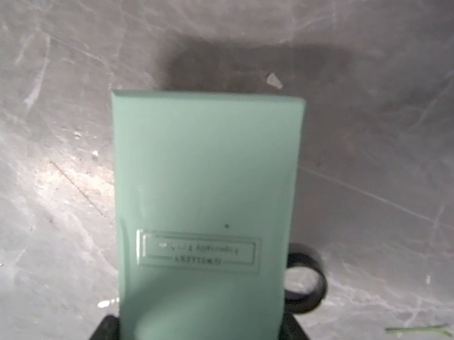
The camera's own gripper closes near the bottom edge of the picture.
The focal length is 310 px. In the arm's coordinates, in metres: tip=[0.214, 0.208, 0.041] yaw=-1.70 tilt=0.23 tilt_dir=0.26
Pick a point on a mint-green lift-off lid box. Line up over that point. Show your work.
Mint-green lift-off lid box: pixel (218, 197)
Going straight down, the gripper lands at: (190, 333)
Error right in the picture ≈ 0.007 m
Error up in the picture ≈ 0.043 m
Picture right, in the arm's axes = (cos(yaw), sin(yaw)) = (cos(-1.70), sin(-1.70)) = (-0.129, -0.992)
Picture up, in the arm's axes = (-sin(yaw), cos(yaw)) = (0.992, -0.129)
Move = error right × picture right + error up × picture up = 0.007 × (-0.129, -0.992) + 0.043 × (0.992, -0.129) = (0.042, -0.012) m
New position = tip + move = (0.214, 0.208) + (0.042, -0.012) = (0.256, 0.196) m
Length of the move = √(0.042² + (-0.012)²) = 0.044 m
Lined up before moving (within 0.02 m)? 0.044 ≥ 0.02, so no
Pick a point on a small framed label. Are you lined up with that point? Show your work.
Small framed label: pixel (179, 250)
Going straight down, the gripper lands at: (190, 333)
Error right in the picture ≈ -0.003 m
Error up in the picture ≈ 0.029 m
Picture right, in the arm's axes = (cos(yaw), sin(yaw)) = (cos(-1.70), sin(-1.70)) = (-0.129, -0.992)
Picture up, in the arm's axes = (-sin(yaw), cos(yaw)) = (0.992, -0.129)
Move = error right × picture right + error up × picture up = -0.003 × (-0.129, -0.992) + 0.029 × (0.992, -0.129) = (0.029, -0.001) m
New position = tip + move = (0.214, 0.208) + (0.029, -0.001) = (0.243, 0.207) m
Length of the move = √(0.029² + (-0.001)²) = 0.029 m
Lined up (within 0.02 m)? 0.029 ≥ 0.02, so no
